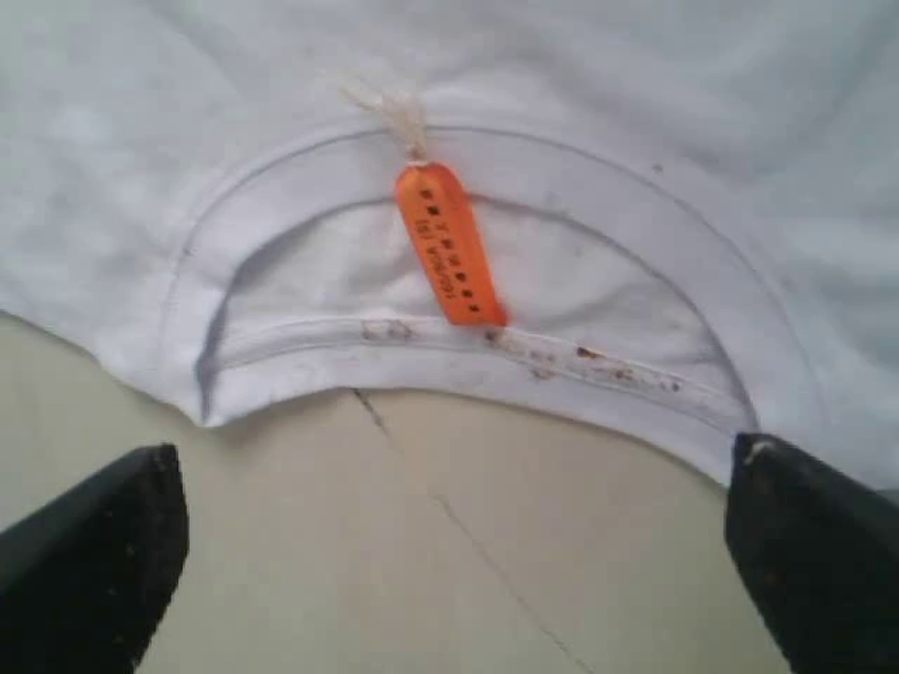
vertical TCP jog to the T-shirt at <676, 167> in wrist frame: up 1.7 inches
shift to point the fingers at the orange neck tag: left 0.2 inches, then up 1.2 inches
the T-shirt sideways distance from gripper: right 2.2 inches
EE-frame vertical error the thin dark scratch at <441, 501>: down 3.0 inches
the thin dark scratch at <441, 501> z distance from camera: 9.4 inches
